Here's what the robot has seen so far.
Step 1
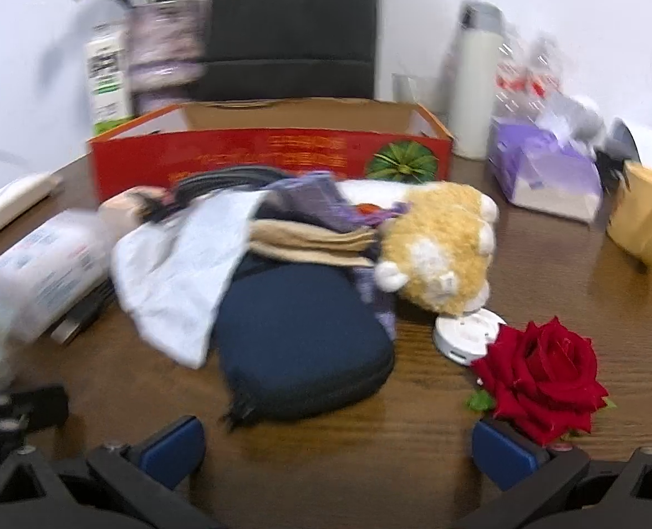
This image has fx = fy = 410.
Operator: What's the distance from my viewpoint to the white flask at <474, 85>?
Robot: 50.1 cm
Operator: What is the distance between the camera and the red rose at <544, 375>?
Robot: 13.7 cm
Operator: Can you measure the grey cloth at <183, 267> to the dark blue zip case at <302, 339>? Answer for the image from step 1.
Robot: 7.9 cm
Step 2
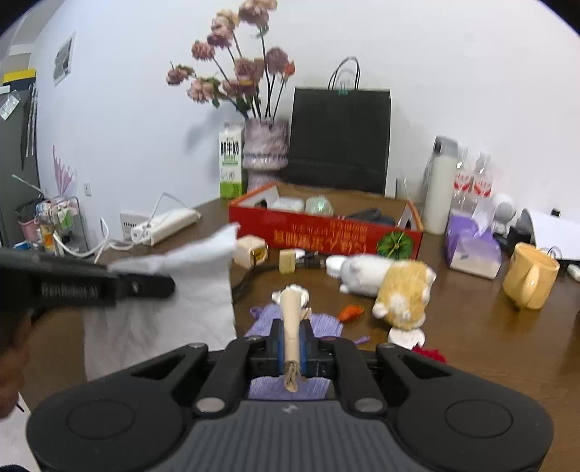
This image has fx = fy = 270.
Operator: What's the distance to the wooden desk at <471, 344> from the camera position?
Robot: 25.3 cm
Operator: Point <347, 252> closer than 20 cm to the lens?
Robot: No
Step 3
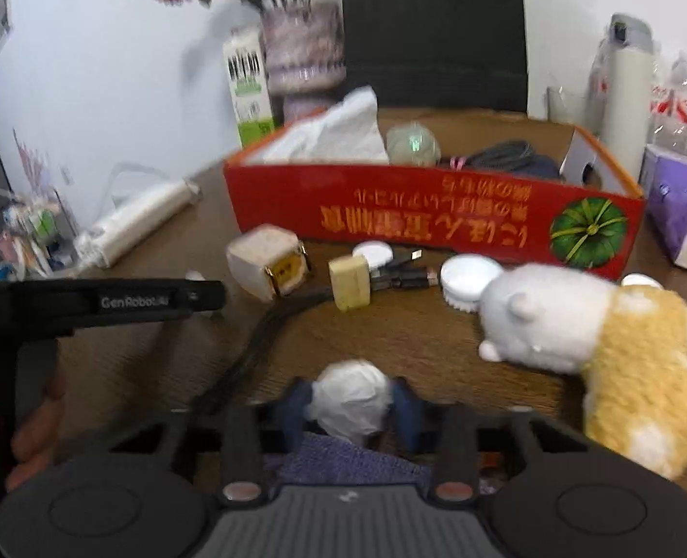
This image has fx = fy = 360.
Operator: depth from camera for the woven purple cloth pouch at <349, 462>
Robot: 11.4 cm
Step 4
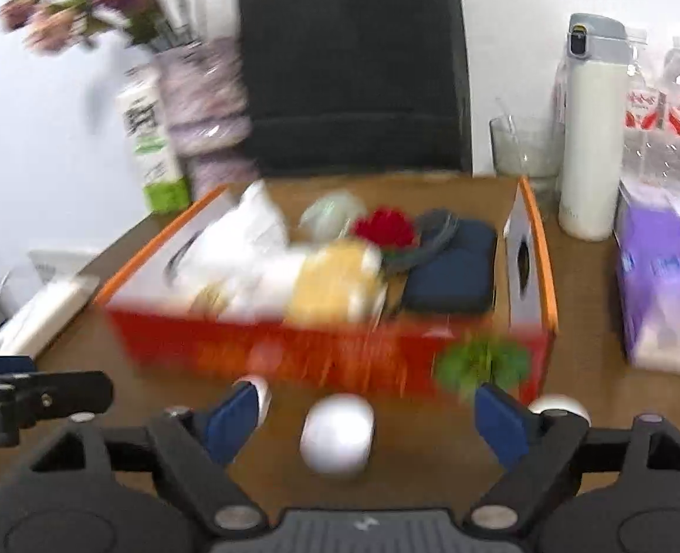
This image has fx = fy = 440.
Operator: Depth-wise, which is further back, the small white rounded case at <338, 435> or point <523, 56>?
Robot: Point <523, 56>
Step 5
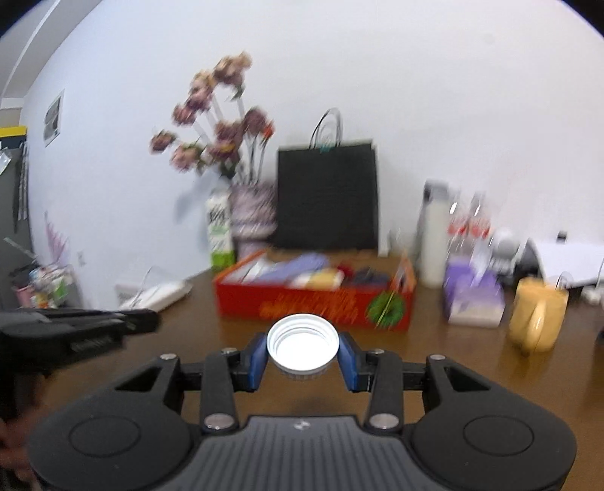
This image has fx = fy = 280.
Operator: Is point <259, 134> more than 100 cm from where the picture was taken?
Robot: No
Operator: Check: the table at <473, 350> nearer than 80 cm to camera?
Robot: Yes
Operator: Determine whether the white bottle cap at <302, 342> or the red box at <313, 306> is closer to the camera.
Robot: The white bottle cap
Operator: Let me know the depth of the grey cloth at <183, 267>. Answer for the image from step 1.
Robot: 19.8 cm
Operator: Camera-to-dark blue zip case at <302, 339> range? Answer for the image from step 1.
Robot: 15.8 cm
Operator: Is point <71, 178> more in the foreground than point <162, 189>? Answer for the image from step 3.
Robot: No
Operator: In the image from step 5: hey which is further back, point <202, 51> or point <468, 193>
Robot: Point <202, 51>
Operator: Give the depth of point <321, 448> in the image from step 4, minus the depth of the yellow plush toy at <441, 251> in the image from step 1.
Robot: 5.2 cm
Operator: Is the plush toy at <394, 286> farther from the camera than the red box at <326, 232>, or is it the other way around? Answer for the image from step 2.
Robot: The red box
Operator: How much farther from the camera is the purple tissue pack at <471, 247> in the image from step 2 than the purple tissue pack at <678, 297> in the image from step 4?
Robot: 17.1 cm
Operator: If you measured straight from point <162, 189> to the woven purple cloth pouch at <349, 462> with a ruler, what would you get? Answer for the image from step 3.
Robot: 40.9 cm
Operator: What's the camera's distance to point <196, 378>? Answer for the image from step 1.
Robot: 17.8 cm
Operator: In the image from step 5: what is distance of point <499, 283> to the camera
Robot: 57.5 cm
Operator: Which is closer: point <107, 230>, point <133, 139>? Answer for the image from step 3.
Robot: Point <107, 230>
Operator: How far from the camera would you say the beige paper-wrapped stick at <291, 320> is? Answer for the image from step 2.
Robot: 13.0 cm
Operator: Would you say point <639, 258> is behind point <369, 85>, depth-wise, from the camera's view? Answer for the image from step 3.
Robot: No
